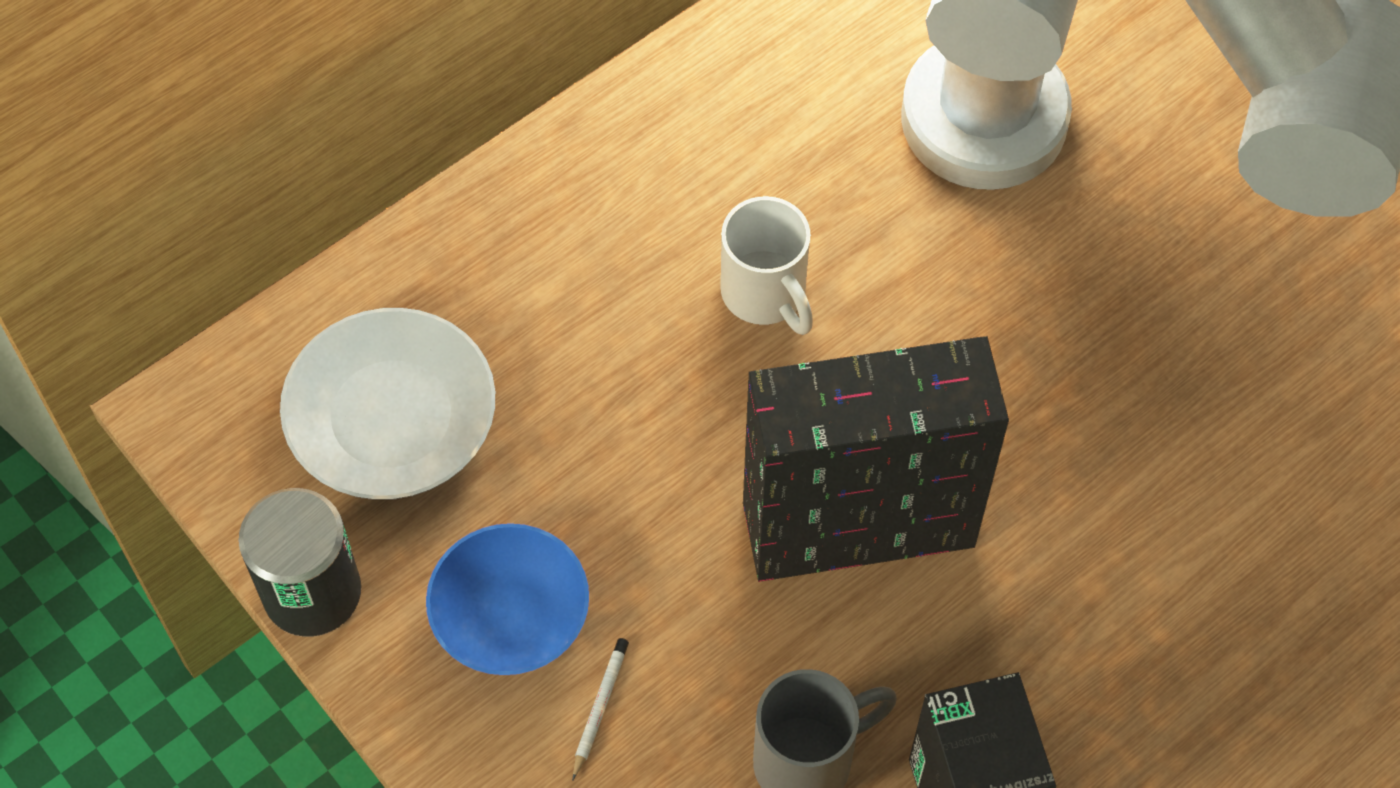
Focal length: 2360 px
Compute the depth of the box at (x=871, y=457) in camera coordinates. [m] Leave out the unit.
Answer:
1.61
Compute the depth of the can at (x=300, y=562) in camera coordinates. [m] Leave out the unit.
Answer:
1.66
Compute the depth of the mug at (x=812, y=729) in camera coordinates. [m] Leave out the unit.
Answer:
1.71
